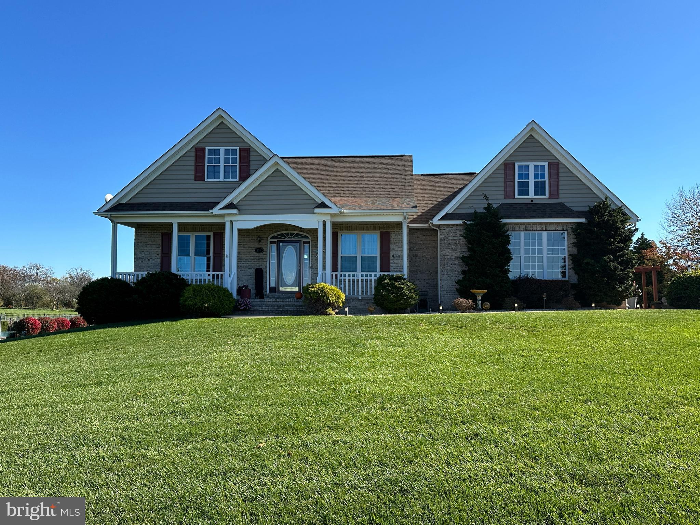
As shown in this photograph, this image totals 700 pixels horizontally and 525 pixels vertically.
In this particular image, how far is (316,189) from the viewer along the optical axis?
18.3 m

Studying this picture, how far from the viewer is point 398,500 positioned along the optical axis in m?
4.46

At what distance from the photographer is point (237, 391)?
7605mm

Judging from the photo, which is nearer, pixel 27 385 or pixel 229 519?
pixel 229 519

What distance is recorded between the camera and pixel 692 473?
468 centimetres

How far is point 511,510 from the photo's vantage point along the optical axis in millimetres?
4246

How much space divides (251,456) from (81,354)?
777cm

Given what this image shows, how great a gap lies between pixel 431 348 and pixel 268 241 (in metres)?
12.6

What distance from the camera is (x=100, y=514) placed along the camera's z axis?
14.7ft

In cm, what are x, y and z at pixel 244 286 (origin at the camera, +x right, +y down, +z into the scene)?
(-391, 89, 1912)

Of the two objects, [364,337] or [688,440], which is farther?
[364,337]

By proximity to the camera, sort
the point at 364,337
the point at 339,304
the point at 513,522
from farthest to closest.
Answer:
1. the point at 339,304
2. the point at 364,337
3. the point at 513,522

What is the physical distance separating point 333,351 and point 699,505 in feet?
20.8

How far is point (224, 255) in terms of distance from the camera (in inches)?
790

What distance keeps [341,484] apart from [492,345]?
221 inches

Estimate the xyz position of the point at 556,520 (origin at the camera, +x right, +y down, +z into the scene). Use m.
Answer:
(1.64, 2.05, 4.11)

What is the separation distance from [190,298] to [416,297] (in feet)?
24.4

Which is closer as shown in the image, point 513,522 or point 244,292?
point 513,522

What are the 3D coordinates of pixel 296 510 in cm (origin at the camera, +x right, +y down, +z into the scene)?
(-46, 211, 439)

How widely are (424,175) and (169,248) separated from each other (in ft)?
39.7

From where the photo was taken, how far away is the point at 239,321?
14273 mm

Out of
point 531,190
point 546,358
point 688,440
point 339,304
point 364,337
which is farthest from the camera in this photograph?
point 531,190

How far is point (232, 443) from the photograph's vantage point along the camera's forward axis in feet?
18.7
